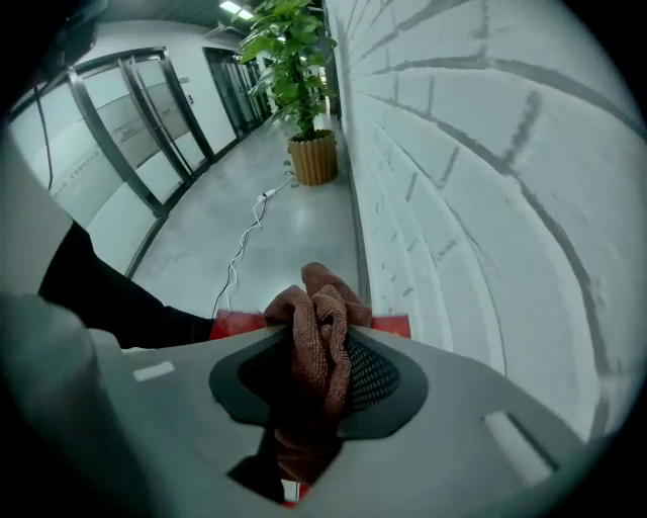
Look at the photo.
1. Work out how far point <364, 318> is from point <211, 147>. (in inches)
Going straight from point <364, 318> to point <211, 147> covers 148.4 in.
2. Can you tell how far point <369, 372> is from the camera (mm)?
In this image, the depth of point <369, 372> is roughly 72 mm.
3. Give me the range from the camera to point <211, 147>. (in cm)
The distance between the lens and point <211, 147> is 221.2 cm.
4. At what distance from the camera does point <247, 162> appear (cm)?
The depth of point <247, 162> is 188.6 cm.
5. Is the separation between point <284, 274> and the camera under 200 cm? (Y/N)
Y.
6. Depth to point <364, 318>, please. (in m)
The depth of point <364, 318> is 0.113 m.
